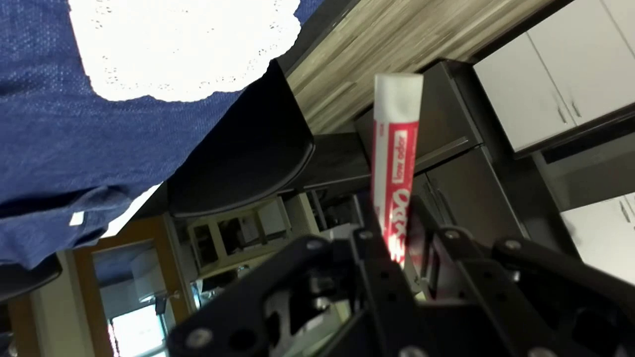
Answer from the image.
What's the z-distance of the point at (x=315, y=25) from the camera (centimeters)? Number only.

208

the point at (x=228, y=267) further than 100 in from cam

Yep

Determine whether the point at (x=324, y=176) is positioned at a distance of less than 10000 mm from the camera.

Yep

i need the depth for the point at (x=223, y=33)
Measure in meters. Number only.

0.42

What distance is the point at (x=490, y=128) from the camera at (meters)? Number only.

3.08

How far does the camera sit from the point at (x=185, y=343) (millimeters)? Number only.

80

